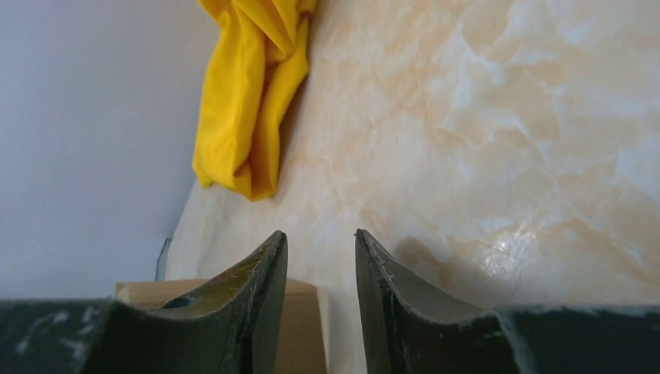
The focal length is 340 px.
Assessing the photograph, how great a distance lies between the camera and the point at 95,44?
531 mm

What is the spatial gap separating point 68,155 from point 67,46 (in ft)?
0.661

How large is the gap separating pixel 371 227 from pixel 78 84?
2.029 ft

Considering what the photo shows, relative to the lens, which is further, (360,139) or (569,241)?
(360,139)

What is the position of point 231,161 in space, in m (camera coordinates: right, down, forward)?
(-0.079, -0.022, 0.268)

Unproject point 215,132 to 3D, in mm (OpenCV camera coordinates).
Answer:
(-104, -52, 305)

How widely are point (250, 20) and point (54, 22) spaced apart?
0.420 metres

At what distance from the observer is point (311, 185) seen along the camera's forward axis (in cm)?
23.4

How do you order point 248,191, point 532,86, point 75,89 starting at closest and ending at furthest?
1. point 532,86
2. point 248,191
3. point 75,89

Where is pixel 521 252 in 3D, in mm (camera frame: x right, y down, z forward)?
(59, 19, 103)

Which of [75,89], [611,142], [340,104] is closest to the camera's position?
[611,142]

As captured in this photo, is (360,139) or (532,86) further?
(360,139)

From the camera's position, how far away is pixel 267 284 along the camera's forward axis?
93 millimetres

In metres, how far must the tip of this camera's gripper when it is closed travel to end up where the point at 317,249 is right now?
0.059

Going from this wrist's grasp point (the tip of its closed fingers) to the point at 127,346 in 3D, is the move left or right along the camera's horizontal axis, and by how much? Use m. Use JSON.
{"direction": "left", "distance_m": 0.017}

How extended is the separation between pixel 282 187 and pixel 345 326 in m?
0.141

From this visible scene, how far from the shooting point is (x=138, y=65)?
1.856 feet

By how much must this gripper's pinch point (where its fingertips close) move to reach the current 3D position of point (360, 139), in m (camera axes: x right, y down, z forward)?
(0.022, -0.049, 0.047)

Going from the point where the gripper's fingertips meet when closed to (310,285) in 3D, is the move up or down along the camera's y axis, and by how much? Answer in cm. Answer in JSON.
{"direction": "down", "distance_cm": 3.5}

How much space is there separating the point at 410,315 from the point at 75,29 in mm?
664

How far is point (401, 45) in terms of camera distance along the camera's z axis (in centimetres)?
18.6

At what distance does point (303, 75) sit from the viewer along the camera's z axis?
0.288 m

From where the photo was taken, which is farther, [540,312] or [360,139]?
[360,139]

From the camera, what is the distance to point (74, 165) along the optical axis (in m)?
0.630

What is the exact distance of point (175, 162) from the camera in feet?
2.263

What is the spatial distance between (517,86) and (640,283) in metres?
0.071

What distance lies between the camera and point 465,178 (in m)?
0.128
